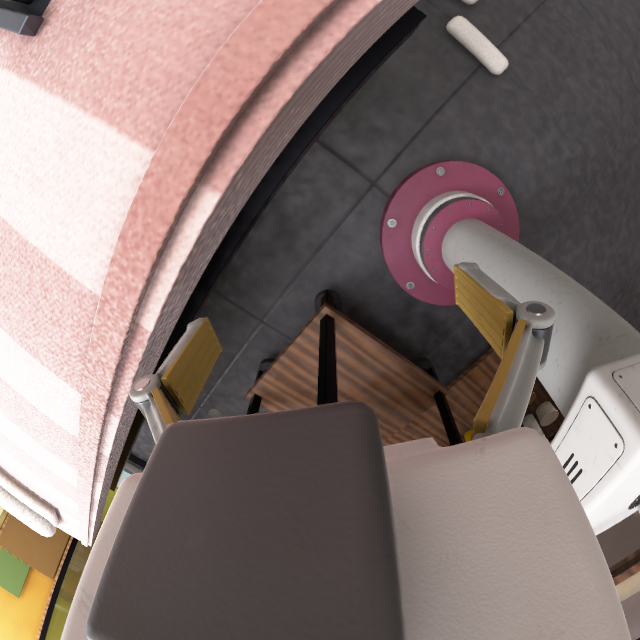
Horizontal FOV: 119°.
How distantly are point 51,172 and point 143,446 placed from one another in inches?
75.56

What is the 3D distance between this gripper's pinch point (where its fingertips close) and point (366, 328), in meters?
0.938

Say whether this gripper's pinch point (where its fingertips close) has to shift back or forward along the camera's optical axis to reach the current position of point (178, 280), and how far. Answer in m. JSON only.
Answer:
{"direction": "forward", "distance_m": 0.019}

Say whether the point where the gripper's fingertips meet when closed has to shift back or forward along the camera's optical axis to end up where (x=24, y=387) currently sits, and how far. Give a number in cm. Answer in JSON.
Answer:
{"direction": "forward", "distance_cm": 8.1}

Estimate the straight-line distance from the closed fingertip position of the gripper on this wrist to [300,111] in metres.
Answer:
0.138

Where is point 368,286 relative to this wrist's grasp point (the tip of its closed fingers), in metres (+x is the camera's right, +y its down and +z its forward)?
(0.155, -0.105, 0.838)

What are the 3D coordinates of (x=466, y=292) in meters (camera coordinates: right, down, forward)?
(0.075, -0.014, 0.145)

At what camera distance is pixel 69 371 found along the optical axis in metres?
0.230

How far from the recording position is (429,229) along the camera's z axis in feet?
2.510

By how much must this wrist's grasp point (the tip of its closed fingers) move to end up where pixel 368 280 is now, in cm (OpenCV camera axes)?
(15.4, -12.4, 82.6)

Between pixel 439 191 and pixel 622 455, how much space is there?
0.837m

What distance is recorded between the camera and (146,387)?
0.397ft

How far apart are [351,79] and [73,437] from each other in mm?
621

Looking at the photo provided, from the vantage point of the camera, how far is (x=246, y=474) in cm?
3.0

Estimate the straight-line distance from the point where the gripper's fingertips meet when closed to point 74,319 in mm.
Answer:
211

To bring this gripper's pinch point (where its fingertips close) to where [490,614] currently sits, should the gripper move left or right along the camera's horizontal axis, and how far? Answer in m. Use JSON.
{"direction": "right", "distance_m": 0.016}

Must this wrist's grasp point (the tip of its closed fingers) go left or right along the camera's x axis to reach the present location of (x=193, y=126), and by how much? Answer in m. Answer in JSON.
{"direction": "left", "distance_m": 0.069}

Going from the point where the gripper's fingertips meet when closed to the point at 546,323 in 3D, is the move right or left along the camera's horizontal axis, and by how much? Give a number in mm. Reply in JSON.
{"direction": "right", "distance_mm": 79}

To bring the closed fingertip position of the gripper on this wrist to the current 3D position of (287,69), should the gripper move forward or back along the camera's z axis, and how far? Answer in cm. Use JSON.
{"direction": "back", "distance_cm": 5.4}

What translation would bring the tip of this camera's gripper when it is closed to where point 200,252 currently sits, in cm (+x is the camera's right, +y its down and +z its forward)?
(-9.4, -4.3, 3.7)
